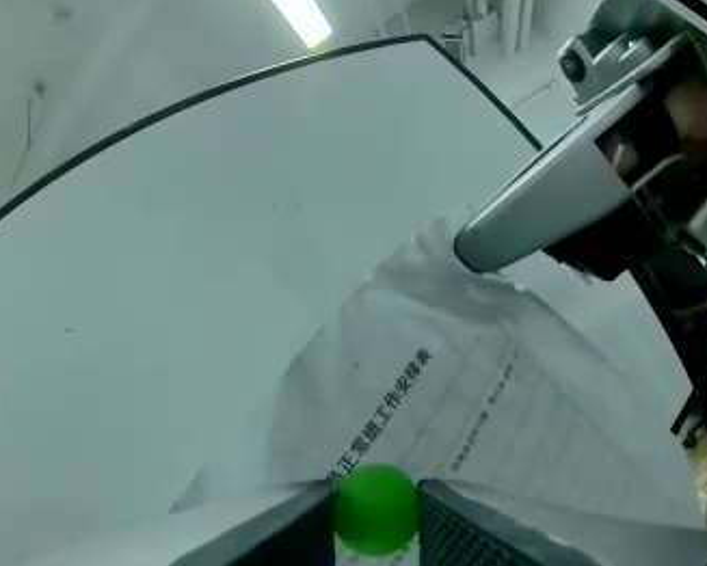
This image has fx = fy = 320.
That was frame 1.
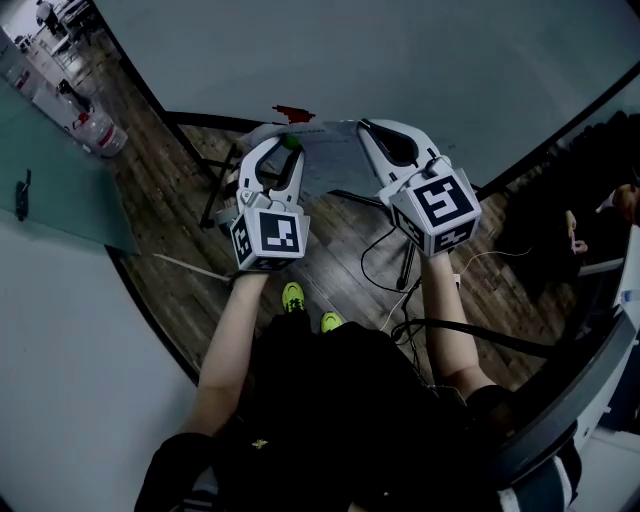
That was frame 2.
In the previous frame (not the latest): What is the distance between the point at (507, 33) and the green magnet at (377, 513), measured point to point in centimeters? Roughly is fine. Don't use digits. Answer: three hundred seventy centimetres
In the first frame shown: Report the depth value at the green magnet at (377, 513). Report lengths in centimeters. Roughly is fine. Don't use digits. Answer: ten centimetres
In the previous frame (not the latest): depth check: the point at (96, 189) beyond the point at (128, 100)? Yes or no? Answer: no
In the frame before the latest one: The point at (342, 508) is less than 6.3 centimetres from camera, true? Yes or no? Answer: no
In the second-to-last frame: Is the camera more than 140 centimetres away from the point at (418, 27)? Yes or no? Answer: yes
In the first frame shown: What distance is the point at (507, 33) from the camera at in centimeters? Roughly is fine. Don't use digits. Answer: two hundred fifty-one centimetres
